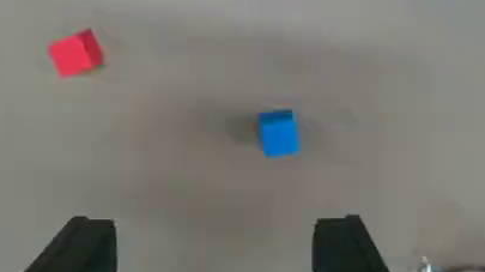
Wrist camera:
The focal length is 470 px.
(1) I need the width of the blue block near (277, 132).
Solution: Approximately 42 mm
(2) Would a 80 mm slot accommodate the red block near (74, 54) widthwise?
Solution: Yes
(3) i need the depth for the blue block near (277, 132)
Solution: Approximately 464 mm
